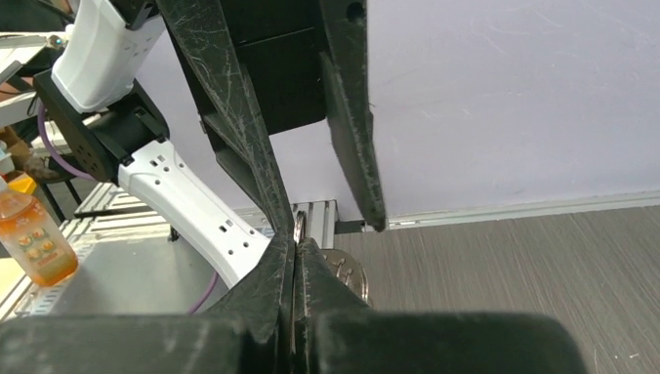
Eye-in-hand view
> How much distance lies between the spot at pixel (253, 246) and the spot at pixel (99, 101), point to point (centimeters)? No need to be exact. Answer in a sentence.
That's roughly 21cm.
> How much distance lies between the spot at pixel (94, 105) and the spot at pixel (616, 17), point to point (centimeters)? No need to be exact. Answer in a sentence.
That's roughly 66cm.
> How much distance lies between the spot at pixel (288, 291) and the spot at pixel (165, 62), point to point (centimeters)? No need to be exact. Answer in a sentence.
That's roughly 65cm.
> Need depth of the spot at pixel (94, 105) from the camera. [centimeters] No need to be exact. Tell me briefly.
About 40cm from the camera.
> does the camera sit more than 30cm from the spot at pixel (165, 62)
Answer yes or no.
yes
> please estimate depth for the spot at pixel (452, 190)
[centimeters] No need to be exact. Tell me briefly.
Around 75cm.
